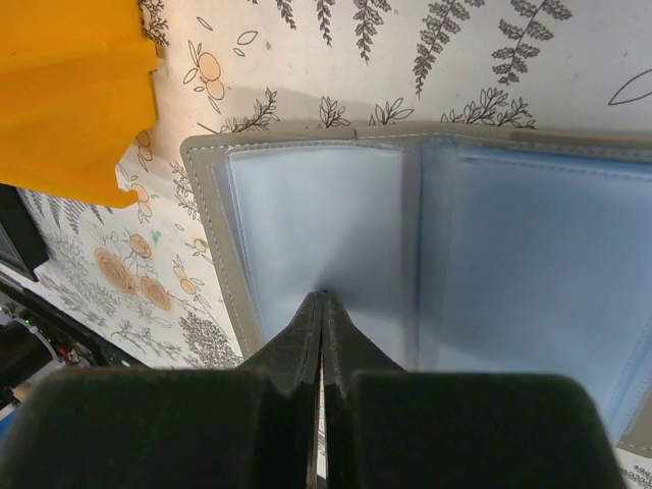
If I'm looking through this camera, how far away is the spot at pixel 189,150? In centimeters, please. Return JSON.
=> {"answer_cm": 16.0}
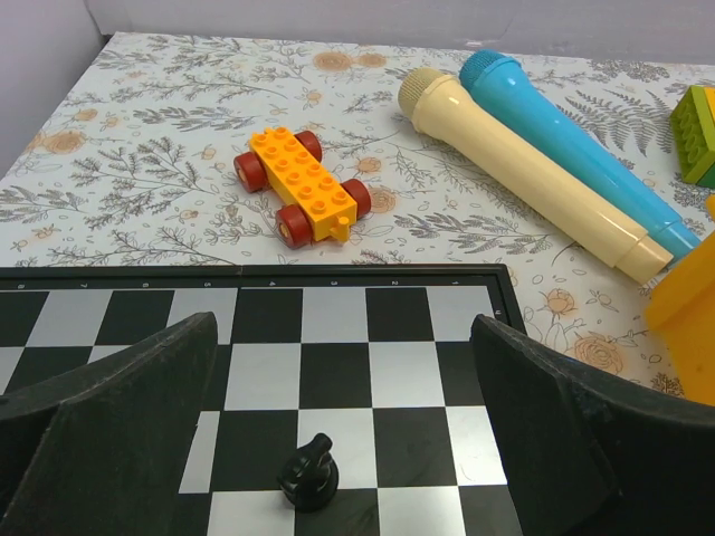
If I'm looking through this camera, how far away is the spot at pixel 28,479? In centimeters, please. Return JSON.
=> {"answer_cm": 6.3}
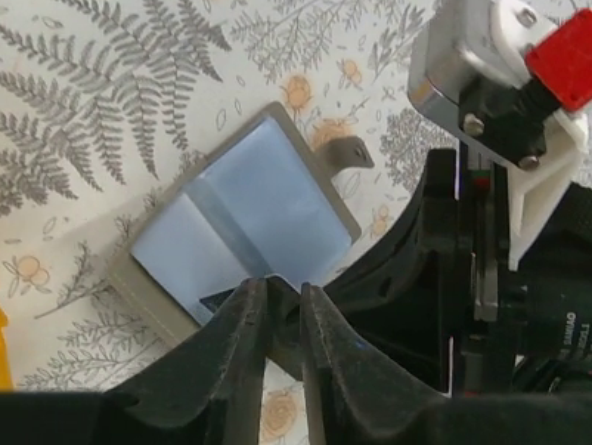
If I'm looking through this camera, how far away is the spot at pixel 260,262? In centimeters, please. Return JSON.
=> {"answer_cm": 34.1}
